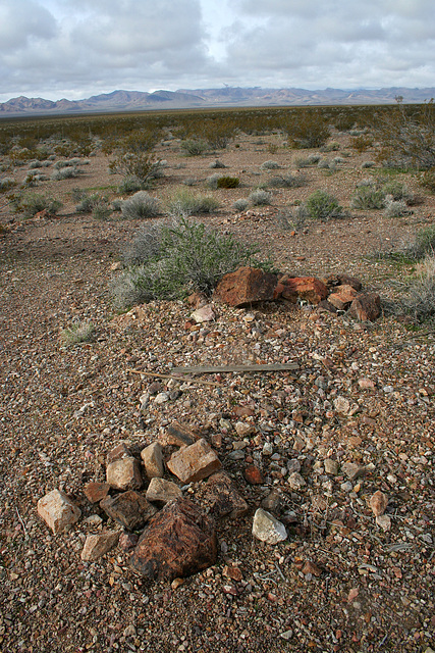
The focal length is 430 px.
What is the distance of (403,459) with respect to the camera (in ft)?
9.33

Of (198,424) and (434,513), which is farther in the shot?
(198,424)

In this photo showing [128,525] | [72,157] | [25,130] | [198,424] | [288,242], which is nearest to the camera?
[128,525]

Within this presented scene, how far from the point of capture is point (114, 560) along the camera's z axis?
229 cm

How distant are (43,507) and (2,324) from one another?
3511 millimetres

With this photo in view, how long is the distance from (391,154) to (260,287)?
11.5 metres

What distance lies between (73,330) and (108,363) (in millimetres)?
1071

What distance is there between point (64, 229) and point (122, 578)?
9398mm

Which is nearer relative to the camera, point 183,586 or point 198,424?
point 183,586

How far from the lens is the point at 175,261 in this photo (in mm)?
5172

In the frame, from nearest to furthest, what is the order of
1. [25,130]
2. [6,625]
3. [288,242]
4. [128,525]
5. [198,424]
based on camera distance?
[6,625] → [128,525] → [198,424] → [288,242] → [25,130]

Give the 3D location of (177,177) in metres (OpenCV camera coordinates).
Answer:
(-1.50, -5.62, 16.20)

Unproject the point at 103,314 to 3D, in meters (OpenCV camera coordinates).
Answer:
(-1.45, -0.15, 5.47)

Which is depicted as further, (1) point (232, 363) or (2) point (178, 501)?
(1) point (232, 363)

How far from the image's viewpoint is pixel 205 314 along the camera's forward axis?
467 cm

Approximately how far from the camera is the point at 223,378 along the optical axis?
3.74 meters

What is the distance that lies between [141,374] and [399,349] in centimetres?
239

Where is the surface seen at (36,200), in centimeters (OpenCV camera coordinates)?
(-501, -348, 1189)

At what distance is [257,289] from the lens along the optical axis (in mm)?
4637

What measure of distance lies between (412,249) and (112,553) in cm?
592

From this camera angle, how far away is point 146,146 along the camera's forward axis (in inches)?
711

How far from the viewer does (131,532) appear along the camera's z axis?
96.7 inches

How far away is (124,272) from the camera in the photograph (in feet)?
19.1
